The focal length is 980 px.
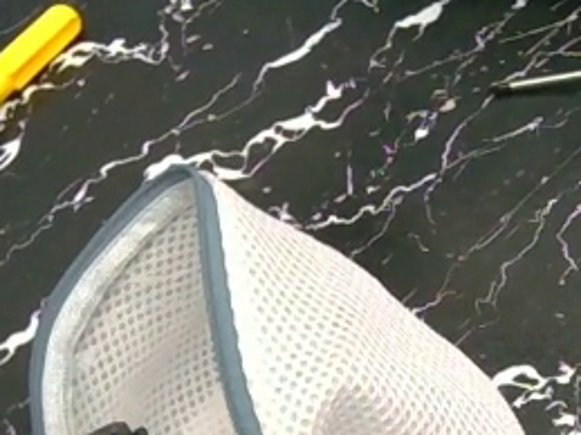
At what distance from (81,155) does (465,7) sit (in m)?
0.218

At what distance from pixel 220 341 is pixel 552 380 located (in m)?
0.164

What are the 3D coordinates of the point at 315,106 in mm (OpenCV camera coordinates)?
(15, -57, 521)

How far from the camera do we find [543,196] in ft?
1.487

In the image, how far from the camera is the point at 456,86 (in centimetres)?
50.8

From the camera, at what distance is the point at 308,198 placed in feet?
1.588

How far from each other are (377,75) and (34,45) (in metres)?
0.188

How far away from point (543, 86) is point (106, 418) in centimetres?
28.4

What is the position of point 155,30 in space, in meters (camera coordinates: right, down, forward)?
(-0.071, -0.103, 0.582)

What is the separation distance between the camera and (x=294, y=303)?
30.9 centimetres

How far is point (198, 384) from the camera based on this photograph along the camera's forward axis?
0.356 metres

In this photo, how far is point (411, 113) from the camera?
503 millimetres

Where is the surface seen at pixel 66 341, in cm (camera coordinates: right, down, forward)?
(-7.1, 4.1, 33.1)

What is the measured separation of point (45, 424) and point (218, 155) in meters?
0.229

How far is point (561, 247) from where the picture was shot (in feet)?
1.422

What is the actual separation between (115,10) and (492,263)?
28.4cm

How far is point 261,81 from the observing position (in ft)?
1.771

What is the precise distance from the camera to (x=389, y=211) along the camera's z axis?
1.536ft
